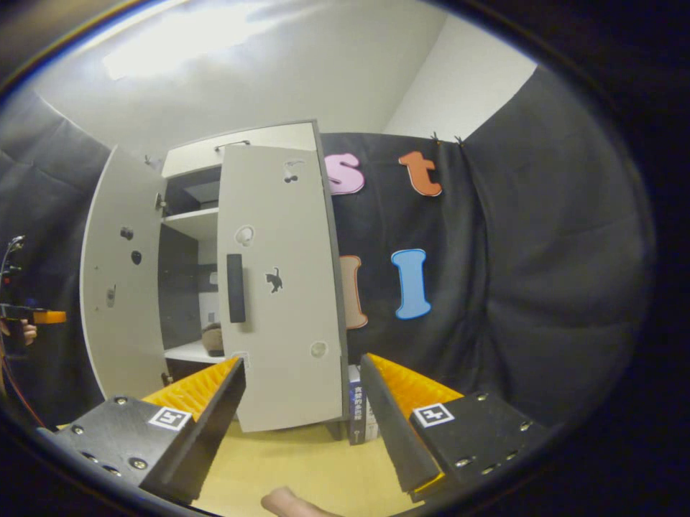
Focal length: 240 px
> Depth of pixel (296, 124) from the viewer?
23.9 in
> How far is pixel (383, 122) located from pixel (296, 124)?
77.7 in
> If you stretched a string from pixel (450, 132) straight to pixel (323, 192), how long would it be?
51.6 in
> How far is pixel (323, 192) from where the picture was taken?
21.6 in
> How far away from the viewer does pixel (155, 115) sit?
43.4 in
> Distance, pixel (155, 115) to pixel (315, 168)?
79.0 in
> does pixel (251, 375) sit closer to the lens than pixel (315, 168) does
yes
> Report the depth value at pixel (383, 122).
81.6 in
